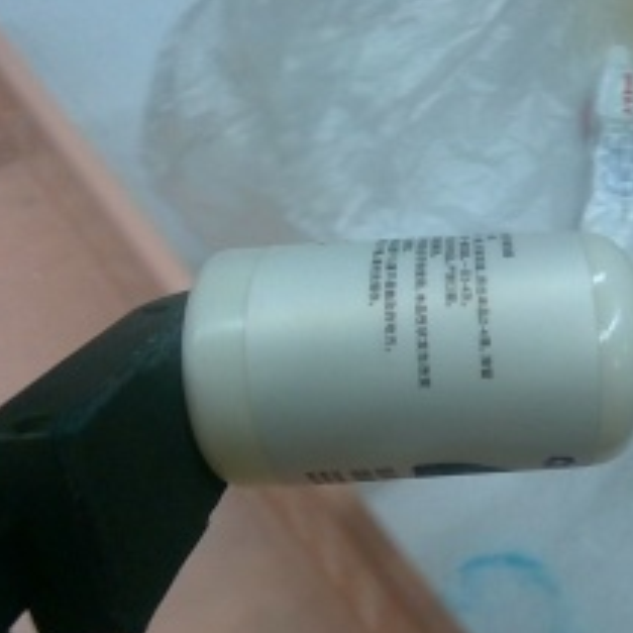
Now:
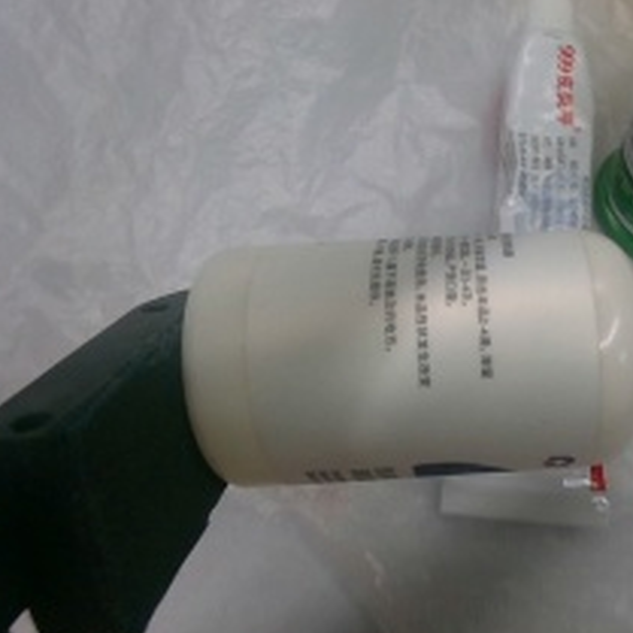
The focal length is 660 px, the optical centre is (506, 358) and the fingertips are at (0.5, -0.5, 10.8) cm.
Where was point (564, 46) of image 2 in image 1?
[627, 73]
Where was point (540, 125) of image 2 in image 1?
[614, 113]
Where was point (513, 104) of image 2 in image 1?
[598, 102]
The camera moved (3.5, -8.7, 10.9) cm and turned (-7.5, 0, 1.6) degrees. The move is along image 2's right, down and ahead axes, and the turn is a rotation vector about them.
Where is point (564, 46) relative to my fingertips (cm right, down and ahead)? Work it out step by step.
Same point in image 1: (627, 73)
Lens distortion: small
With the camera's turn undone = (627, 73) rotated by (7.5, 0, -1.6) degrees = (626, -40)
Disparity in y = -40 - 46 = -86 px
Pixels from centre = -40 - 358 = -398 px
Depth = (focal length * move down - pixels from centre * move ahead) / disparity = (660 * (-8.7) - (-398) * 10.9) / (-86) = (-5742 - (-4338.2)) / (-86) = -1403.8 / (-86) = 16.3 cm
Right of the camera = (x - centre x) * depth / focal length = (564 - 506) * 16.3 / 660 = 1.4 cm
Down from the camera = (y - centre y) * depth / focal length = (46 - 358) * 16.3 / 660 = -7.7 cm
From the fingertips = (right, down, depth) - fingertips = (1.4, -7.7, 16.3) - (0.5, -0.5, 10.8) = (0.9, -7.2, 5.5) cm
Between the fingers? no
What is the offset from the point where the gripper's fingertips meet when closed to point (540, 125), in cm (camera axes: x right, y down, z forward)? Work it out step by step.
Same point in image 1: (614, 113)
Lens distortion: small
With the camera's turn undone = (614, 113) rotated by (7.5, 0, -1.6) degrees = (612, 6)
Disparity in y = 6 - 125 = -119 px
Pixels from centre = 6 - 358 = -352 px
Depth = (focal length * move down - pixels from centre * move ahead) / disparity = (660 * (-8.7) - (-352) * 10.9) / (-119) = (-5742 - (-3836.8)) / (-119) = -1905.2 / (-119) = 16.0 cm
Right of the camera = (x - centre x) * depth / focal length = (540 - 506) * 16.0 / 660 = 0.8 cm
Down from the camera = (y - centre y) * depth / focal length = (125 - 358) * 16.0 / 660 = -5.6 cm
From the fingertips = (right, down, depth) - fingertips = (0.8, -5.6, 16.0) - (0.5, -0.5, 10.8) = (0.3, -5.1, 5.2) cm
Between the fingers? no
